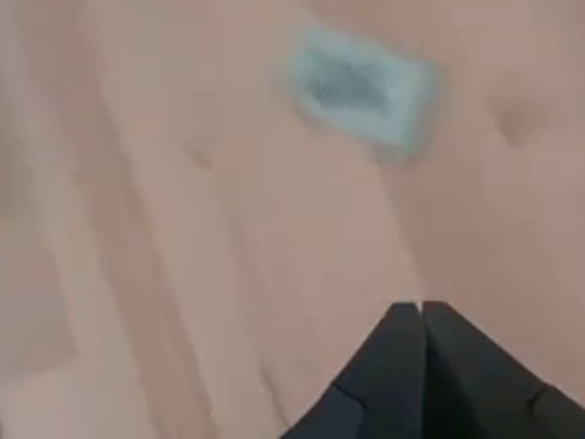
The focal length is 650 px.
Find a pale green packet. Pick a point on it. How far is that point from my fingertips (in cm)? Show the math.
Where the fingertips would meet: pixel (419, 337), depth ≈ 10.9 cm
Pale green packet: pixel (365, 87), depth ≈ 25.9 cm
Ahead = object depth − fingertip depth = 25.9 − 10.9 = 15.0 cm
Right of the fingertips ≈ -0.7 cm
Down from the fingertips ≈ -7.4 cm
Total distance = √(ahead² + right² + down²) = √(15.0² + (-0.7)² + (-7.4)²) = 16.7 cm
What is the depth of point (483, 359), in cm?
8.0
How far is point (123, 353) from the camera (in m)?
0.265
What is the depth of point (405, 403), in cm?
6.8
